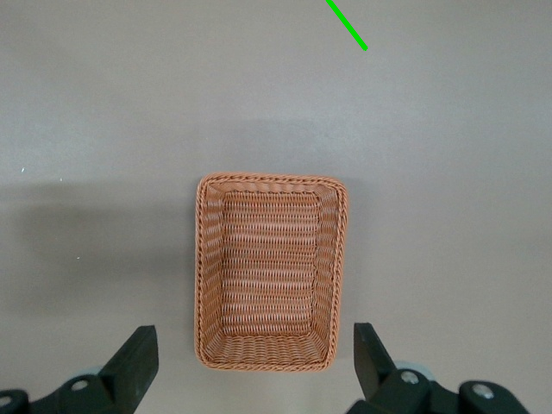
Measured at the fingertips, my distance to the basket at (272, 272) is 44 centimetres.
